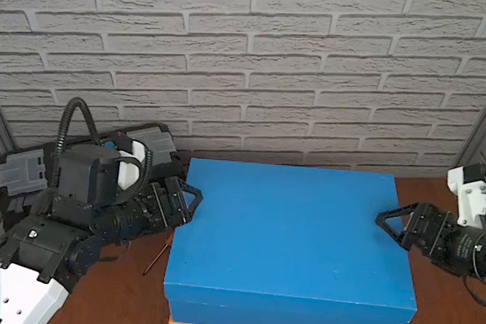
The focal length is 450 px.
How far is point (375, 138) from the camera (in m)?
1.176
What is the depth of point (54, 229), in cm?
48.2
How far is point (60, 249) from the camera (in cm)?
46.3
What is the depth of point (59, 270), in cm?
45.8
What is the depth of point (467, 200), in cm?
60.8
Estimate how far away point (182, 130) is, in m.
1.160
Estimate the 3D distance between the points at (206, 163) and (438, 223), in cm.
36.4
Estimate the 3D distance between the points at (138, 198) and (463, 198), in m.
0.434
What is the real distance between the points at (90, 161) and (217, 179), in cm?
27.6
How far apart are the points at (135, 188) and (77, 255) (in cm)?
13.3
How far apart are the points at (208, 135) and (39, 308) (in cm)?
79.9
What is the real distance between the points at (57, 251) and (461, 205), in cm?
50.5
